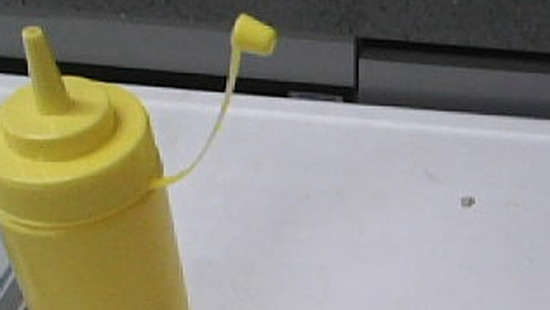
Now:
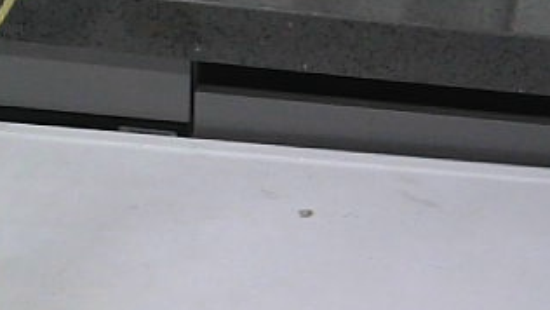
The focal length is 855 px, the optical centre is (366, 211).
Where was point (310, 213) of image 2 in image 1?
[472, 201]
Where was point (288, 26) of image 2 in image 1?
[453, 4]
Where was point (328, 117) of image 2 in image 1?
[491, 83]
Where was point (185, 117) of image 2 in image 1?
[350, 82]
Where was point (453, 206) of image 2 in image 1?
out of view
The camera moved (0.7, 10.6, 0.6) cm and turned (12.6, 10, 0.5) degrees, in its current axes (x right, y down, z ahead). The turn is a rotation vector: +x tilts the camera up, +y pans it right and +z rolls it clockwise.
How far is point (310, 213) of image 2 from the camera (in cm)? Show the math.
Same point in image 1: (472, 201)
Lens distortion: small
Without the rotation = (472, 201) rotated by (-12.6, -10, -0.5) degrees = (323, 391)
Shift in y = 391 - 213 = 178 px
Pixels from centre = 391 - 211 = 180 px
Depth = (focal length * move down - pixels from centre * move ahead) / shift = (855 * 10.6 - 180 * 0.6) / 178 = (9063 - 108) / 178 = 8955 / 178 = 50.3 cm
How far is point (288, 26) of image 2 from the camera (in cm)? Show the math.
Same point in image 1: (453, 4)
Lens distortion: small
Without the rotation = (453, 4) rotated by (-12.6, -10, -0.5) degrees = (301, 197)
Shift in y = 197 - 26 = 171 px
Pixels from centre = 197 - 211 = -14 px
Depth = (focal length * move down - pixels from centre * move ahead) / shift = (855 * 10.6 - (-14) * 0.6) / 171 = (9063 - (-8.4)) / 171 = 9071.4 / 171 = 53.0 cm
